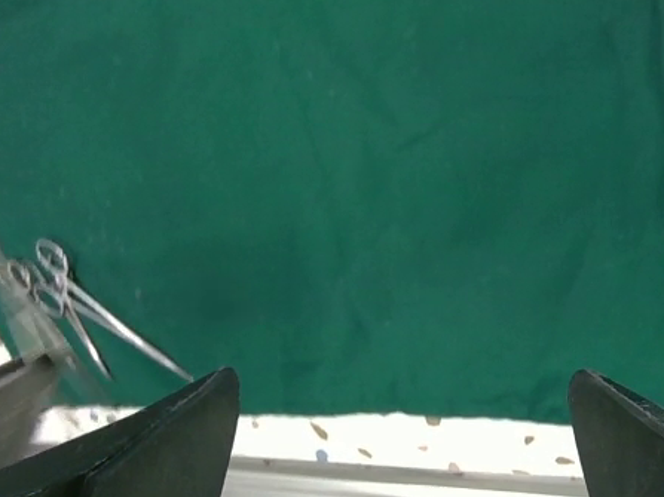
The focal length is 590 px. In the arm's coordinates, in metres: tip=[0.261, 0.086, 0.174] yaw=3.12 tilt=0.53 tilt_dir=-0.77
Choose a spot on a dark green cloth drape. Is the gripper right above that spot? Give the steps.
Dark green cloth drape: at (378, 178)
Going straight down, the gripper lands at: (542, 191)
Offset right in the picture: about -0.087 m
Offset up in the picture: about -0.005 m, after correcting for the viewing angle (in raw pixels, the point is above the landing spot)
Picture right, in the arm's axes = (cos(yaw), sin(yaw)) = (cos(3.12), sin(3.12)) = (-1.000, 0.022)
Picture up, in the arm's axes = (-sin(yaw), cos(yaw)) = (-0.022, -1.000)
Move = offset right * picture right + offset up * picture up = -0.087 * (-1.000, 0.022) + (-0.005) * (-0.022, -1.000) = (0.087, 0.003) m
Goal = tip + move = (0.261, 0.086) + (0.087, 0.003) = (0.348, 0.089) m
Length of the move = sqrt(0.087^2 + 0.003^2) = 0.087 m
Lined up (within 0.02 m)? 0.087 >= 0.02, so no
